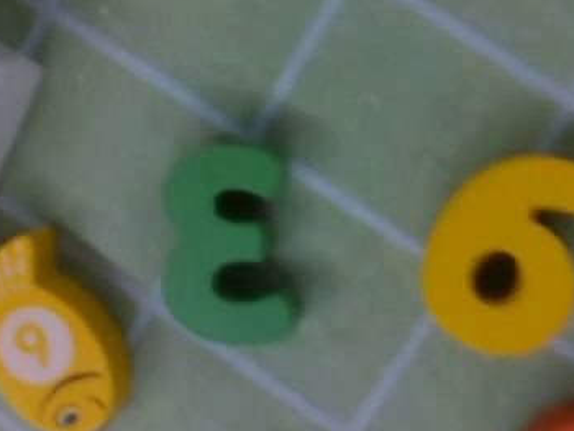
The green curly numeral located at [227, 244] is at a depth of 7.5 inches.
Straight-line distance, the spot at pixel [548, 25] to the green curly numeral located at [227, 244]: 2.9 inches.
The spot at pixel [130, 164] lies at a distance from the spot at pixel [122, 376] of about 1.7 inches.
As the crow flies, the spot at pixel [441, 313] to the spot at pixel [294, 390] is 1.5 inches.
In this image, the depth of the spot at pixel [441, 313] is roughly 7.3 inches.
By my estimate, the spot at pixel [548, 25] is 7.4 inches from the camera.
